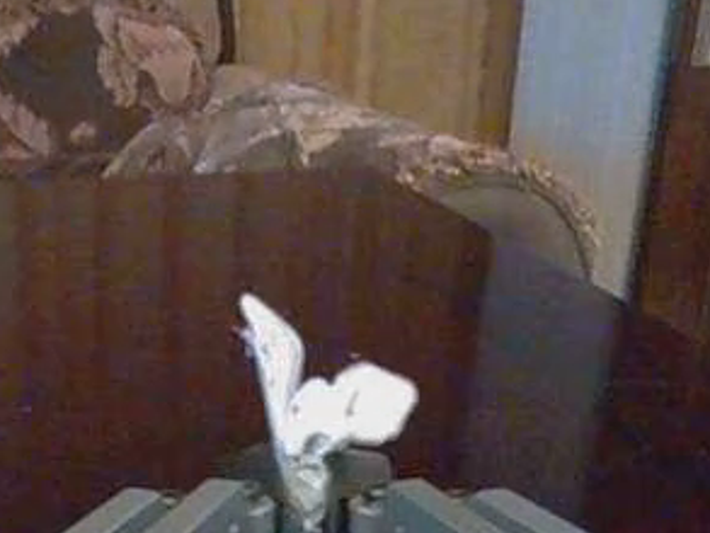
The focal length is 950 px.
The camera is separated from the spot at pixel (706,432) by 0.30 metres.
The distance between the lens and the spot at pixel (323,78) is 2.41 metres.
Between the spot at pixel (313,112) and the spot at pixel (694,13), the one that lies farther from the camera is the spot at pixel (694,13).
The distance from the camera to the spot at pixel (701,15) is 1.65 metres.
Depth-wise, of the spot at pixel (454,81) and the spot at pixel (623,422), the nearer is the spot at pixel (623,422).
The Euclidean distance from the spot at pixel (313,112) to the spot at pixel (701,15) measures 0.77 metres.
